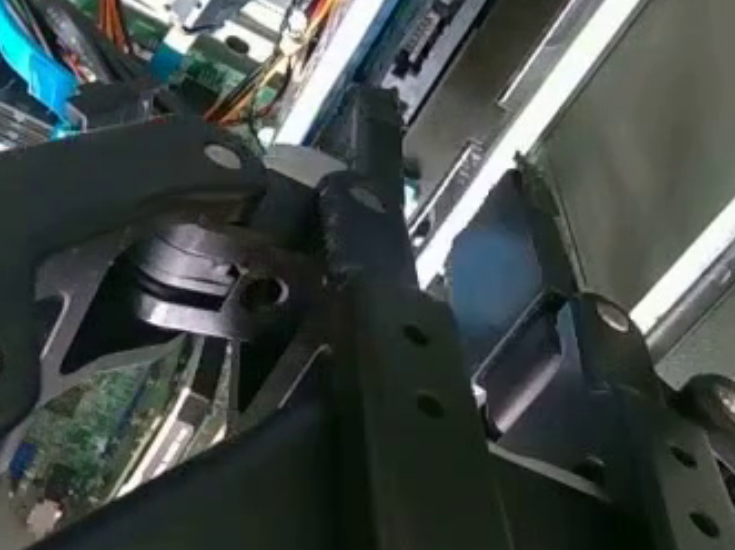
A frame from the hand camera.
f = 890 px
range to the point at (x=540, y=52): 165 mm.
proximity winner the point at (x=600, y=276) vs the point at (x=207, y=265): The point at (x=207, y=265).
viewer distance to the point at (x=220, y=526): 69 mm.
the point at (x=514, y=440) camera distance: 118 mm.
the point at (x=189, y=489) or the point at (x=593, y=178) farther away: The point at (x=593, y=178).
